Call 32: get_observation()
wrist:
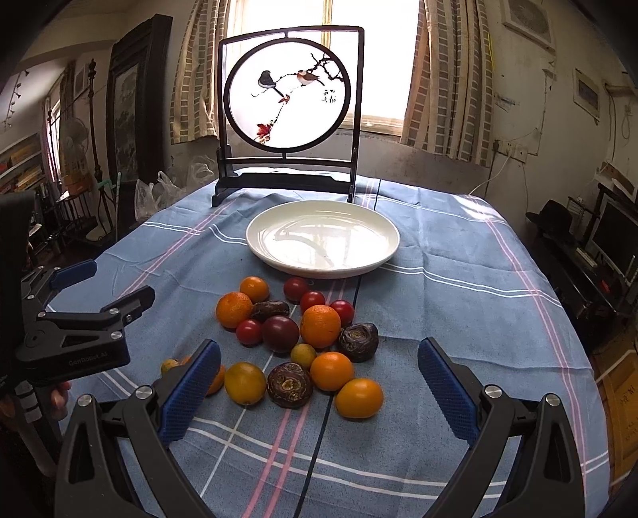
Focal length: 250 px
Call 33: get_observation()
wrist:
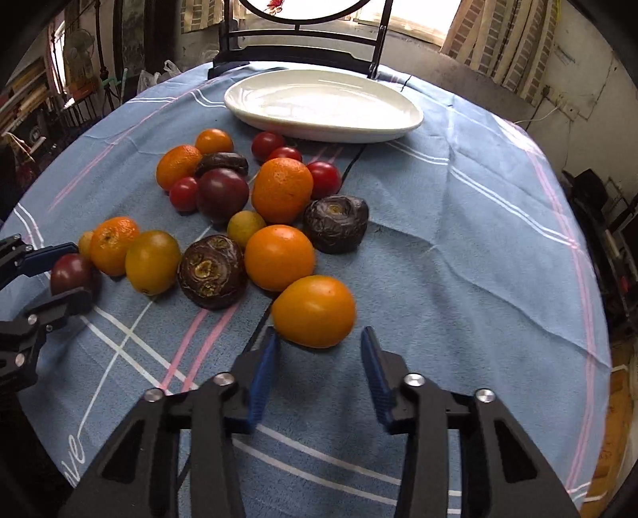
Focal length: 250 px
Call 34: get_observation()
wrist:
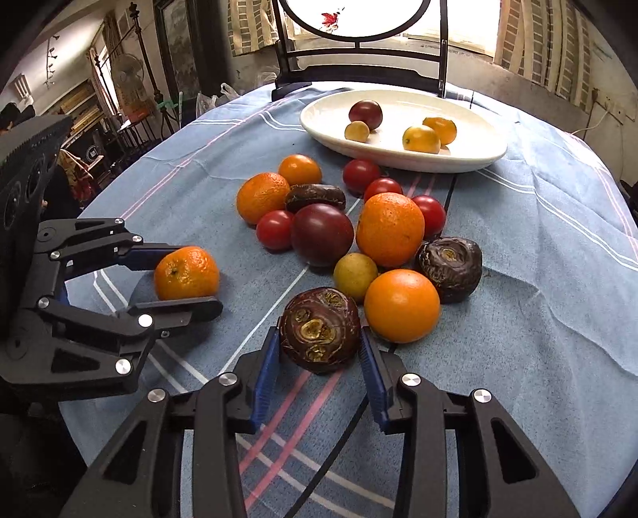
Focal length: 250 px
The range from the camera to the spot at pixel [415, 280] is 0.110 meters.
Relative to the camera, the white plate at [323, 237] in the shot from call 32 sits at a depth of 0.429 meters.
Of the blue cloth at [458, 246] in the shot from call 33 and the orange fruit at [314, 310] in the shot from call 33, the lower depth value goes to the orange fruit.
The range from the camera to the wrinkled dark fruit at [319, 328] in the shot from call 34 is 0.110 meters.
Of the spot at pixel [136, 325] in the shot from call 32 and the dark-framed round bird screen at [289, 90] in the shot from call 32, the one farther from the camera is the dark-framed round bird screen at [289, 90] in the shot from call 32.
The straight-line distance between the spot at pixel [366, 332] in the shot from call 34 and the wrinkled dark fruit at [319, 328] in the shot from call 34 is 0.022 meters.
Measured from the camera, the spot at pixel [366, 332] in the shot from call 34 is 0.113 meters away.
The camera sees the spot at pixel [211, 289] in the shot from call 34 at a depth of 0.135 meters.
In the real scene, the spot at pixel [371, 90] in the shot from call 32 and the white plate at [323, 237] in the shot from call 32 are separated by 1.023 meters, point to point.
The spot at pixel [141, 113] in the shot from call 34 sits 1.669 meters from the camera.
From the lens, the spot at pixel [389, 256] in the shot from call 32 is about 0.336 meters away.
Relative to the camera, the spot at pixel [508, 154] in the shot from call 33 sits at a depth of 0.314 meters.
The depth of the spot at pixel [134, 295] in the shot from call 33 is 0.126 meters.
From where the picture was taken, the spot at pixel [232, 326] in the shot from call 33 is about 0.127 meters away.
